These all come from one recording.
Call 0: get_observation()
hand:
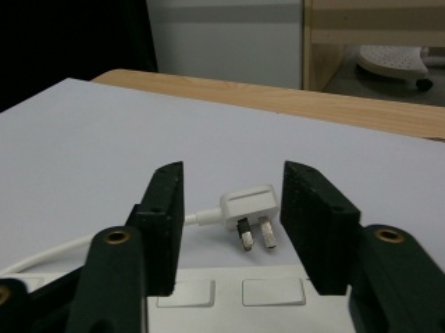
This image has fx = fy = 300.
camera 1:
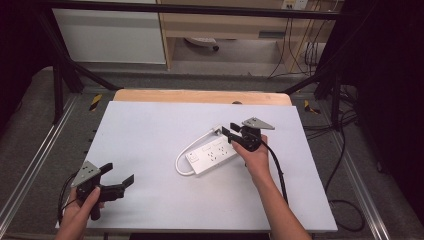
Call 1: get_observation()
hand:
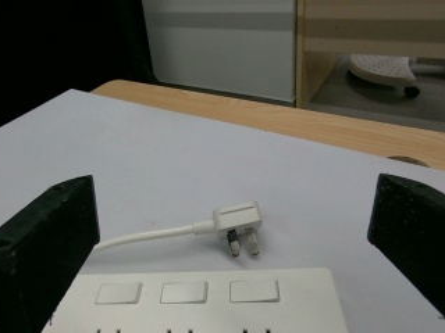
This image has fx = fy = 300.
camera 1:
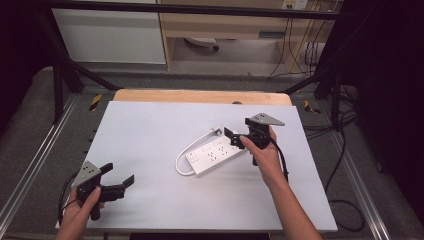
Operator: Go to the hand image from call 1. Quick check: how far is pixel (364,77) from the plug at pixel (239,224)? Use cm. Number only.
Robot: 174.2
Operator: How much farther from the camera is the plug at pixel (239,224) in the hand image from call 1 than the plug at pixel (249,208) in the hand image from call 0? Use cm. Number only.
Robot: 3.5
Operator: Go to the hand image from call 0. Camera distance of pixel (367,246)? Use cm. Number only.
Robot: 6.7
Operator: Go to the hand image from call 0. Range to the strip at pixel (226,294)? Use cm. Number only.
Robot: 15.1
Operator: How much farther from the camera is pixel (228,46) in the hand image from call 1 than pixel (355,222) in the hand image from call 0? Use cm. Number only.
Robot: 146.5
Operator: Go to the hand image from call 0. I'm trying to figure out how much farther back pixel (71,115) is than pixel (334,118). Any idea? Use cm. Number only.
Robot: 5.8
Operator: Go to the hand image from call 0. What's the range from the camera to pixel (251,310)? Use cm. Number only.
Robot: 14.4
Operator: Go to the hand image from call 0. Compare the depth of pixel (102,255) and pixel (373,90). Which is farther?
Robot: pixel (373,90)
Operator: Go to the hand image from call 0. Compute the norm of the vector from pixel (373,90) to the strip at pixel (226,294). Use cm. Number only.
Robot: 171.5
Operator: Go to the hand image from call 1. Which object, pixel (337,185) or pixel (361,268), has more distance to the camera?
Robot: pixel (337,185)
